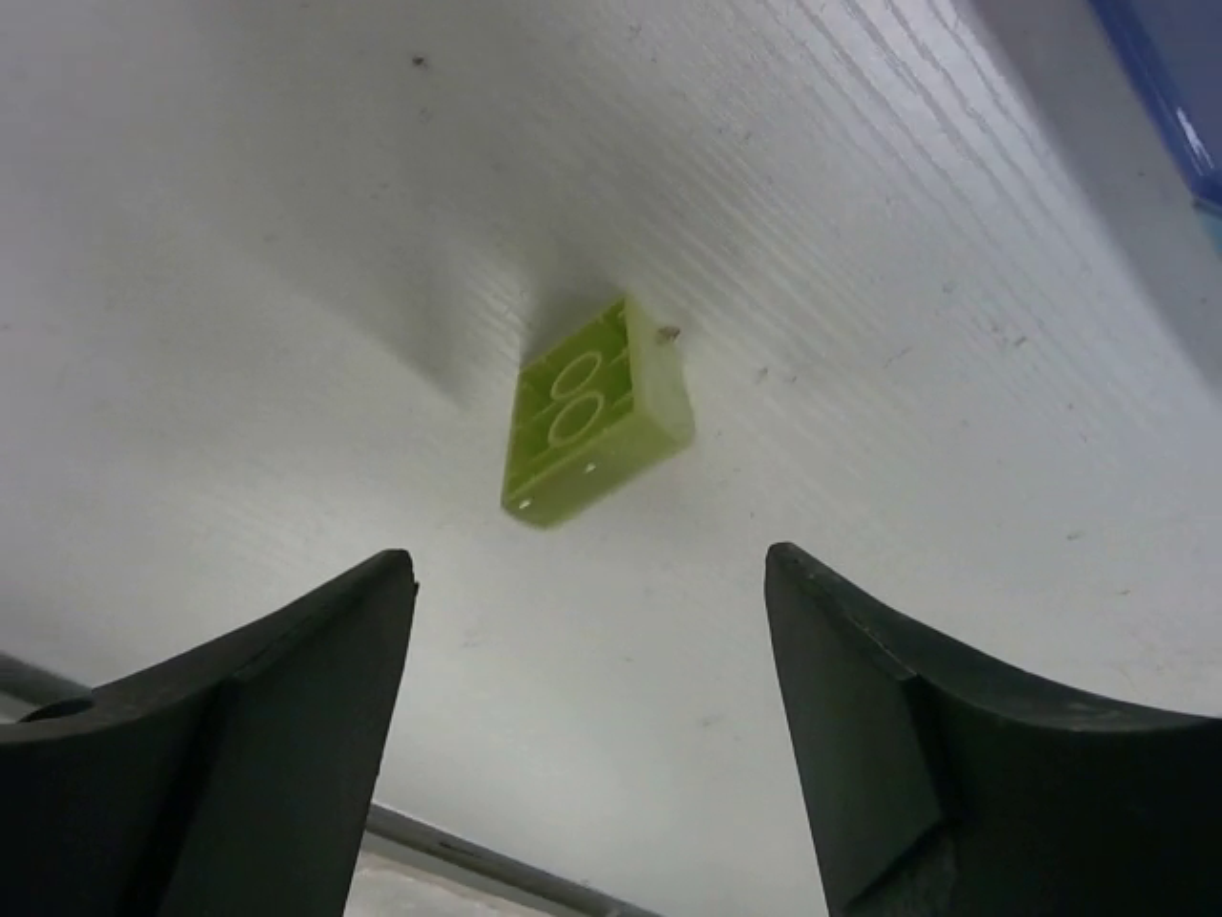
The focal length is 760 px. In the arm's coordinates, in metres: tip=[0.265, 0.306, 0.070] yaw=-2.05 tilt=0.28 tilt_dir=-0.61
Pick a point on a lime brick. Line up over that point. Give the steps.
Lime brick: pixel (600, 405)
Going straight down, the gripper lands at: (587, 449)
Offset right in the picture: about 0.004 m
Offset up in the picture: about 0.032 m
Picture right, in the arm's axes = (cos(yaw), sin(yaw)) = (cos(-2.05), sin(-2.05)) = (-0.461, -0.887)
Picture up, in the arm's axes = (-sin(yaw), cos(yaw)) = (0.887, -0.461)
Move = offset right * picture right + offset up * picture up = 0.004 * (-0.461, -0.887) + 0.032 * (0.887, -0.461) = (0.027, -0.018) m
Goal = tip + move = (0.265, 0.306) + (0.027, -0.018) = (0.292, 0.288) m
Distance to move = sqrt(0.027^2 + (-0.018)^2) = 0.032 m
Already lined up (within 0.02 m)? 0.032 >= 0.02, so no
